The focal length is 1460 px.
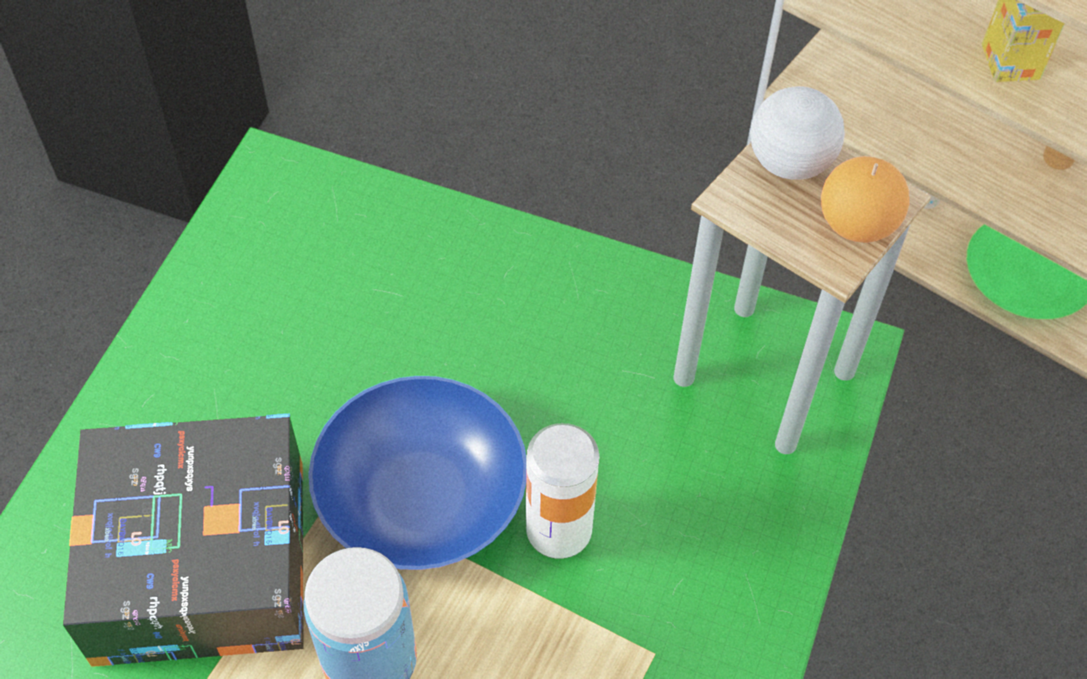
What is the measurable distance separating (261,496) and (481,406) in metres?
0.203

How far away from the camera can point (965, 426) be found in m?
2.285

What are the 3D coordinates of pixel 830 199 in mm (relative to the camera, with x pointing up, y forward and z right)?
(97, 1015, 199)

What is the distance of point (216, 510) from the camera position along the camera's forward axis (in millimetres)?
1096

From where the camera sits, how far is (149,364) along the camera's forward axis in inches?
49.84

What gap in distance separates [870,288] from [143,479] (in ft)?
1.913

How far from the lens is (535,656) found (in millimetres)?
1127

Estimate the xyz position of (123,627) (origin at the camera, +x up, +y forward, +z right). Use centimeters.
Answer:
(-20.9, 105.9, -30.5)

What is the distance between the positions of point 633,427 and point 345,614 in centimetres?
33.8

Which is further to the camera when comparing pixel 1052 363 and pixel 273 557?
pixel 1052 363

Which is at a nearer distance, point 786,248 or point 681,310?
point 786,248

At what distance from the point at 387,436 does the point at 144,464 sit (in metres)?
0.203

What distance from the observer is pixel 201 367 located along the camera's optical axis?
1265 mm

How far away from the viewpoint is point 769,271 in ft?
8.011

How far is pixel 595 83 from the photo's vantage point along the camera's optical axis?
104.91 inches

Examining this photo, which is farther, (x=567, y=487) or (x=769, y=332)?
(x=769, y=332)

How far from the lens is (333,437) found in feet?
3.907

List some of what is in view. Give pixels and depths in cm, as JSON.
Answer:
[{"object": "box", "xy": [186, 541], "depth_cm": 108.2}, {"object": "ball", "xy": [797, 132], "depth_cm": 102.1}]
